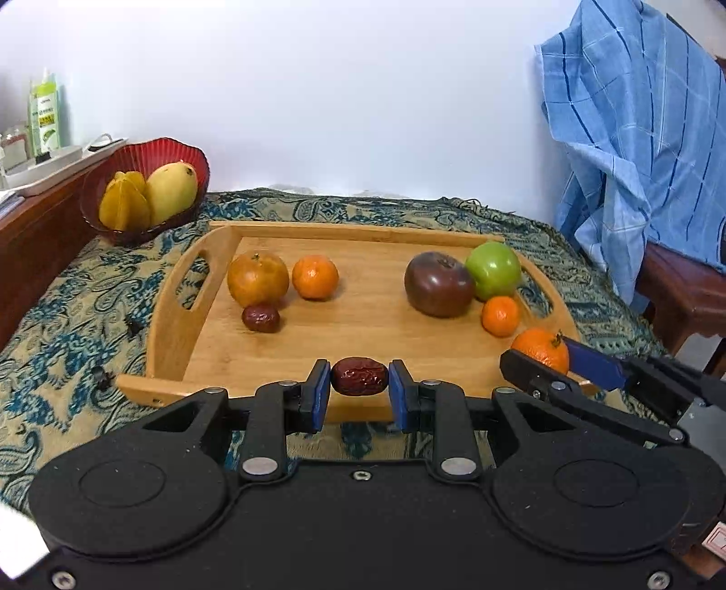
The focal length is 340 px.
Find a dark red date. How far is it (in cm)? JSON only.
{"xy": [360, 376], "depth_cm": 14.0}
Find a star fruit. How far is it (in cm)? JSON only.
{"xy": [124, 207], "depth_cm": 34.8}
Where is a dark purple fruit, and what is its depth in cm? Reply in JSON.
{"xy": [438, 284], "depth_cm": 28.1}
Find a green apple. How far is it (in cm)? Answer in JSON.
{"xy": [493, 269], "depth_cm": 30.0}
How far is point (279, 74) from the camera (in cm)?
53.5
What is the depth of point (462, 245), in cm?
42.1
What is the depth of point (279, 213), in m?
0.473
